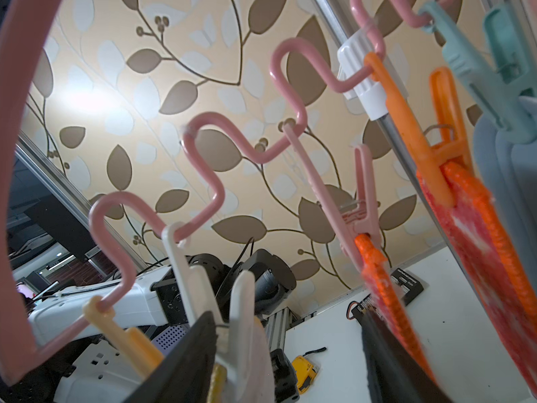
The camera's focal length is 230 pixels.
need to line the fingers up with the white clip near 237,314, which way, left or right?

Easy: left.

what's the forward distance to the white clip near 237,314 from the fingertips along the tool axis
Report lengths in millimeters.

Roughly 6 mm.

